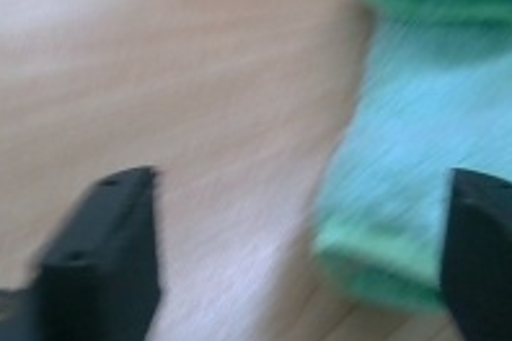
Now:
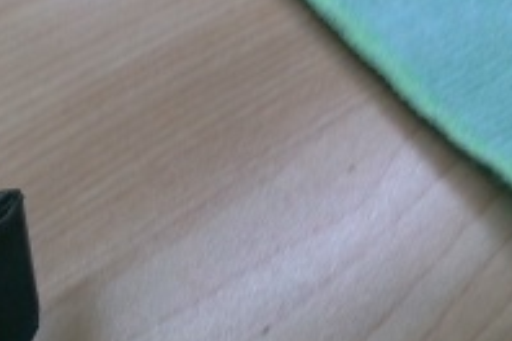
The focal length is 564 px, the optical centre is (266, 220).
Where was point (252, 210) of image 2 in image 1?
[194, 329]
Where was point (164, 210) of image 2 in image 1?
hidden
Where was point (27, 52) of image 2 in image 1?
out of view
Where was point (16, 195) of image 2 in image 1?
on the gripper
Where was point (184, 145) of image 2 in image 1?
hidden
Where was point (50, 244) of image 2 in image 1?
out of view
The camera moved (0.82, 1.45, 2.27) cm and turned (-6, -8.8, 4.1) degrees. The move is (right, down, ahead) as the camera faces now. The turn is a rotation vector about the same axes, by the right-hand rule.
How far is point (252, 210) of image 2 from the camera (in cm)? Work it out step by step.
Match in image 1: (194, 329)
Lens distortion: small
Without the rotation = (194, 329) rotated by (6, 8.8, -4.1) degrees = (287, 270)
Shift in y = 270 - 210 = 60 px
Pixels from centre = 270 - 220 = 50 px
Depth = (focal length * move down - pixels from centre * move ahead) / shift = (564 * 1.45 - 50 * 2.27) / 60 = (817.8 - 113.5) / 60 = 704.3 / 60 = 11.7 cm
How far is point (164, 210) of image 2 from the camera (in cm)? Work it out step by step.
Match in image 1: hidden, so can't triangulate
Depth: about 11.7 cm
